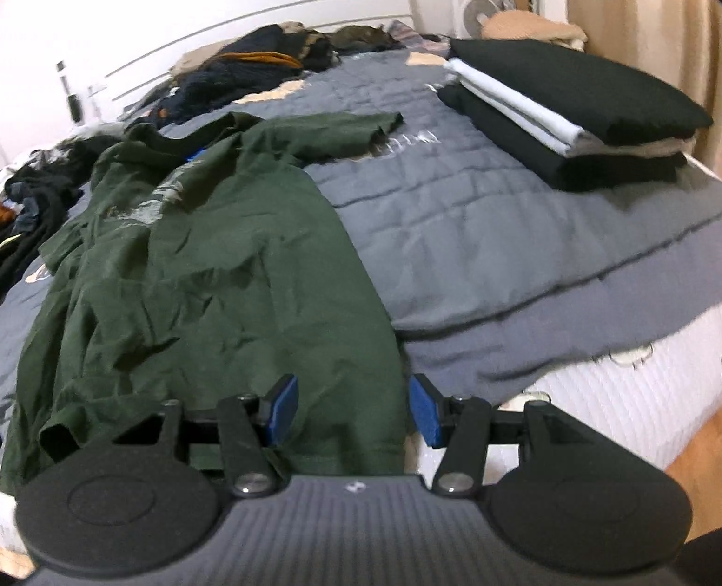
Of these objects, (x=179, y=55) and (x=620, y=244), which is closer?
(x=620, y=244)

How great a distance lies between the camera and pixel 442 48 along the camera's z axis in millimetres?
1112

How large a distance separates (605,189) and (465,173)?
0.162 metres

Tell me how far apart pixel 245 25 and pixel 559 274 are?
6.080ft

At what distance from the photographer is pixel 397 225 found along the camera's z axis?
293 millimetres

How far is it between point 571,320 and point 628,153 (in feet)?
0.744

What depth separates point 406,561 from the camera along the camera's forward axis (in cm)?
3.7

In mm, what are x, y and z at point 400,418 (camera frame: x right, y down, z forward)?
(22, 70, 181)

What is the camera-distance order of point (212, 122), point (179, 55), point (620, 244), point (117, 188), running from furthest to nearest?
point (179, 55)
point (212, 122)
point (117, 188)
point (620, 244)

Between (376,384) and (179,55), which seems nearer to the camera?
(376,384)

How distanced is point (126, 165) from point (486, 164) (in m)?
0.508

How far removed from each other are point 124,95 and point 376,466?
7.072 feet

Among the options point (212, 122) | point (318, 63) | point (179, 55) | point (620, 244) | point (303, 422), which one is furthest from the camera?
point (179, 55)

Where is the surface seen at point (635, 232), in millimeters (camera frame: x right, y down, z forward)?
(269, -61, 253)

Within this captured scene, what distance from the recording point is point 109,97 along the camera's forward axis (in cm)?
133.7

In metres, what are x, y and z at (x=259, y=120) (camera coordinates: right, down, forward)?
(-0.165, -0.285, 0.495)

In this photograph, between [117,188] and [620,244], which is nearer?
[620,244]

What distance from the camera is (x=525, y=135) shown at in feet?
1.061

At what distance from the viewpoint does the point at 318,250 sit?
276 mm

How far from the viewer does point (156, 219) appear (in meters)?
0.324

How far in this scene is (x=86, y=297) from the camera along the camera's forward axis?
21.3cm

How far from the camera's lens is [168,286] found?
0.854 ft

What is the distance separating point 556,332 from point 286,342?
0.628 ft
